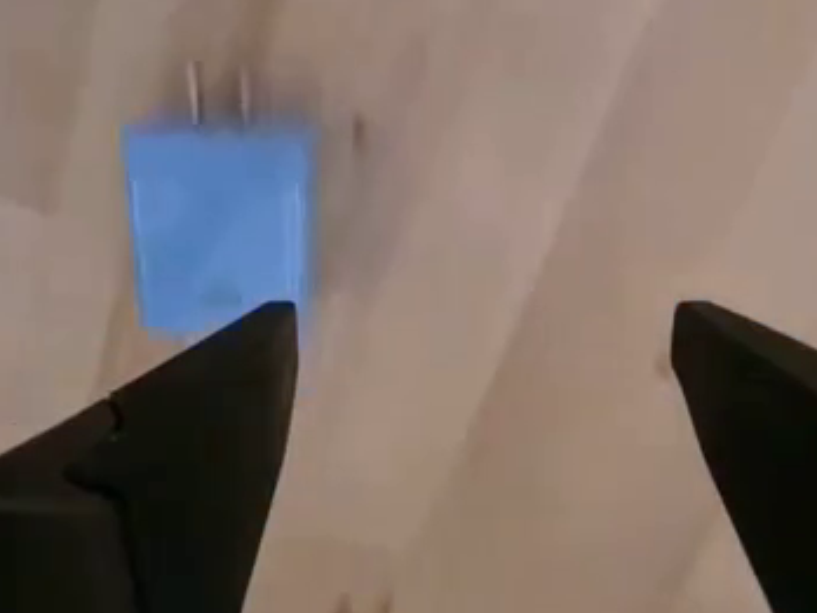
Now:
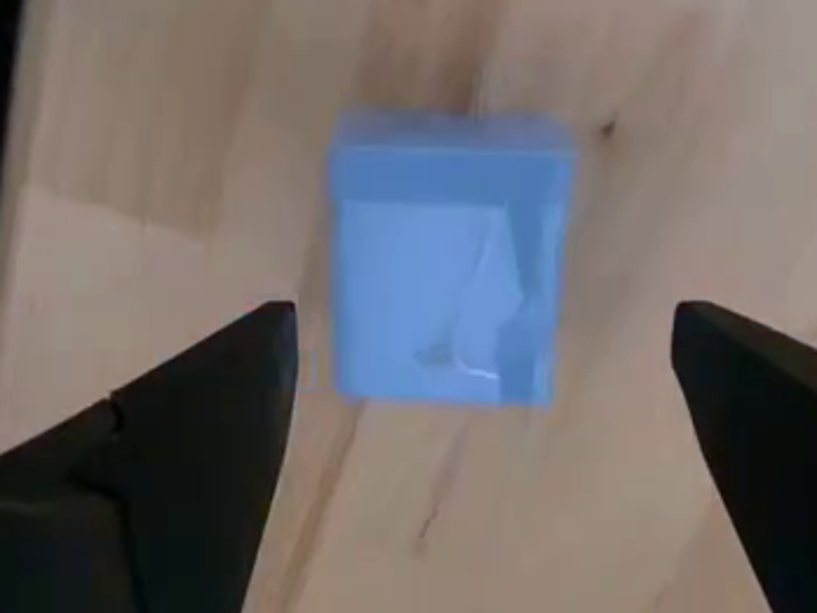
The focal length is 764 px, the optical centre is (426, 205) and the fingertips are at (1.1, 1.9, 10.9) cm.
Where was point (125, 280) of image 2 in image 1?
out of view
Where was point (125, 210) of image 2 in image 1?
out of view
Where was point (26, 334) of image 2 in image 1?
out of view
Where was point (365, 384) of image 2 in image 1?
[154, 323]
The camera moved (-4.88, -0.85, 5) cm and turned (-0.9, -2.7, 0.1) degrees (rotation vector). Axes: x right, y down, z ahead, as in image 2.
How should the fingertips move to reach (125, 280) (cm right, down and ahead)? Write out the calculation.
In image 1: out of view, so can't triangulate
Depth by eye: about 17.7 cm
Right of the camera = (x - centre x) * depth / focal length = (125 - 426) * 17.7 / 764 = -7.0 cm
Down from the camera = (y - centre y) * depth / focal length = (280 - 205) * 17.7 / 764 = 1.7 cm
Offset = (right, down, depth) - fingertips = (-7.0, 1.7, 17.7) - (1.1, 1.9, 10.9) = (-8.1, -0.2, 6.8) cm
Between the fingers? no
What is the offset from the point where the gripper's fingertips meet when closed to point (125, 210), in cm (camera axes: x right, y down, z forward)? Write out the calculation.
In image 1: out of view, so can't triangulate
Depth by eye: about 17.1 cm
Right of the camera = (x - centre x) * depth / focal length = (125 - 426) * 17.1 / 764 = -6.7 cm
Down from the camera = (y - centre y) * depth / focal length = (210 - 205) * 17.1 / 764 = 0.1 cm
Offset = (right, down, depth) - fingertips = (-6.7, 0.1, 17.1) - (1.1, 1.9, 10.9) = (-7.8, -1.8, 6.2) cm
Between the fingers? no
